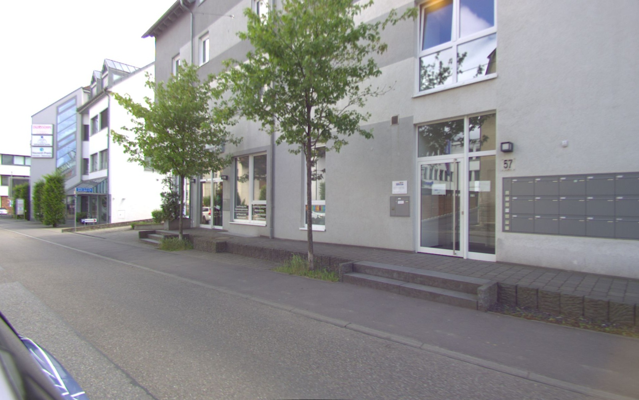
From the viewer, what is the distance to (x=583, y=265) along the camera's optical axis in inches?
218

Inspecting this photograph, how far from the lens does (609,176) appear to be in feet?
17.5

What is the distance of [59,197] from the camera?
24.7 metres

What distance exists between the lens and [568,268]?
564cm

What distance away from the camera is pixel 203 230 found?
14.5m

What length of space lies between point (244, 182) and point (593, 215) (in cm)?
1297

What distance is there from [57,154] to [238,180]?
2870 centimetres

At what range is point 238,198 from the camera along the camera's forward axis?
541 inches

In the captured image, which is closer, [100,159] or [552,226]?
[552,226]

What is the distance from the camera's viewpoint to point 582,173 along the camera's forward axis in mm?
5571

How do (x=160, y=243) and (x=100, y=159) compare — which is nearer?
(x=160, y=243)

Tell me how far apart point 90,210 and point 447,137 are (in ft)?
105

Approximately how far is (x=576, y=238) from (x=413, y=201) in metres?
3.08

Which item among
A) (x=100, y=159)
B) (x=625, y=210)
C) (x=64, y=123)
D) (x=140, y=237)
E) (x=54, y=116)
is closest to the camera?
(x=625, y=210)

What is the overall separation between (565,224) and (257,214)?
9482 millimetres

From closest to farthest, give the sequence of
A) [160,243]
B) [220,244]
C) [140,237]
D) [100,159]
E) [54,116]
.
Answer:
[220,244], [160,243], [140,237], [100,159], [54,116]

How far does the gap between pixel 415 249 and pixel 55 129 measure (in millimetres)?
37530

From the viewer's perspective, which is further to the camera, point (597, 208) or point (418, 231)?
point (418, 231)

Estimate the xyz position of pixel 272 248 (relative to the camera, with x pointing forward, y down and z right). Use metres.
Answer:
(9.06, 1.32, -1.15)

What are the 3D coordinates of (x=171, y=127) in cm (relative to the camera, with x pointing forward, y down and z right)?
(1112, -231, -480)

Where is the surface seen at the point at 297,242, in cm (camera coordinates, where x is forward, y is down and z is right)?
(1037, 132, -55)

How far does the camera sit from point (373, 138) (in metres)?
7.46

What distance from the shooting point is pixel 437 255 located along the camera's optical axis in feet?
24.3
